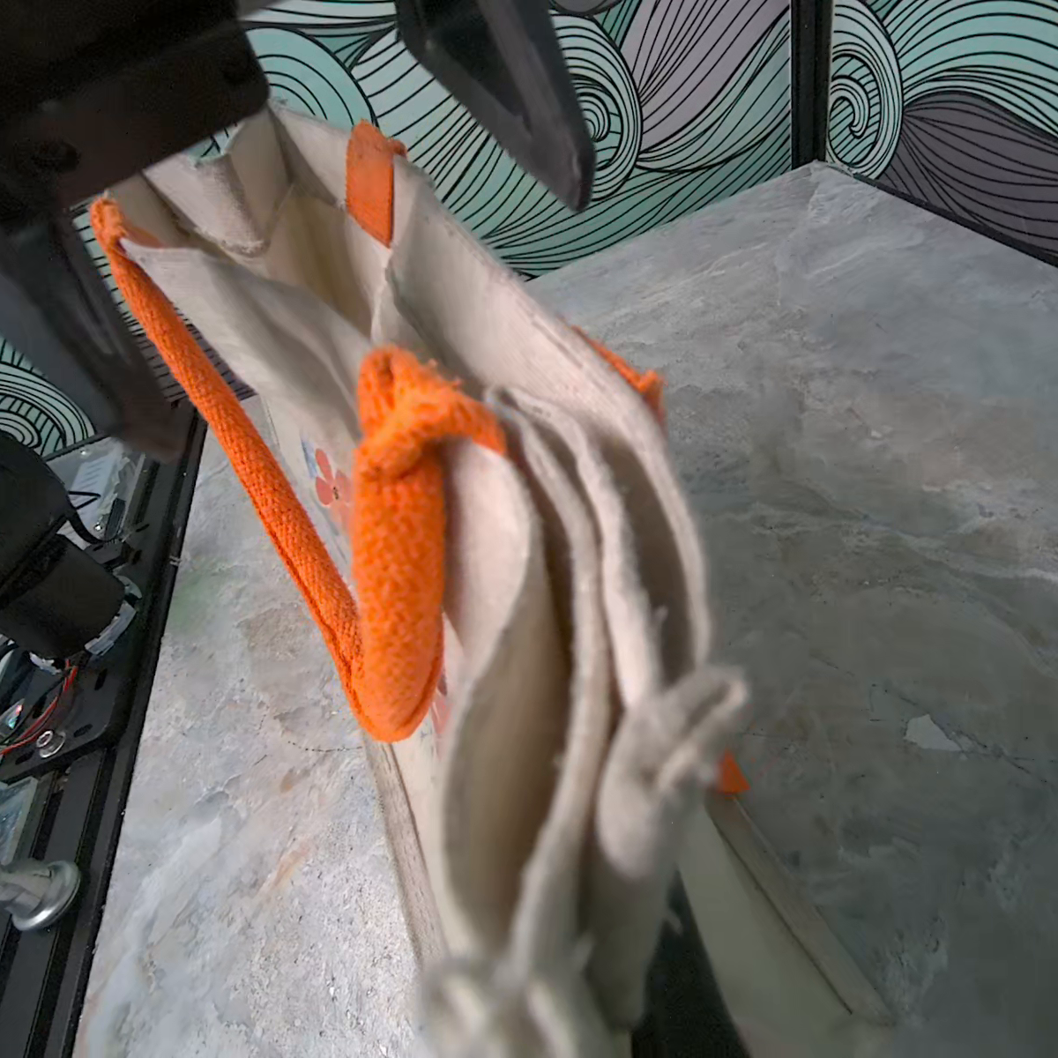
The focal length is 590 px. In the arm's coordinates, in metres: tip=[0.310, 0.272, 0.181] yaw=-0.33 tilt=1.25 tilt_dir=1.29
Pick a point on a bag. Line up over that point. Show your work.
Bag: at (522, 626)
Where the gripper would land: (682, 1034)
Offset right in the picture ≈ -0.001 m
Offset up in the picture ≈ 0.010 m
Picture right, in the arm's axes = (cos(yaw), sin(yaw)) = (cos(-0.33), sin(-0.33)) = (0.946, -0.324)
Picture up, in the arm's axes = (-sin(yaw), cos(yaw)) = (0.324, 0.946)
Move = offset right × picture right + offset up × picture up = -0.001 × (0.946, -0.324) + 0.010 × (0.324, 0.946) = (0.002, 0.010) m
Goal = tip + move = (0.310, 0.272) + (0.002, 0.010) = (0.312, 0.282) m
Length of the move = √(0.002² + 0.010²) = 0.010 m
Lined up before moving (within 0.02 m)? 0.010 < 0.02, so yes
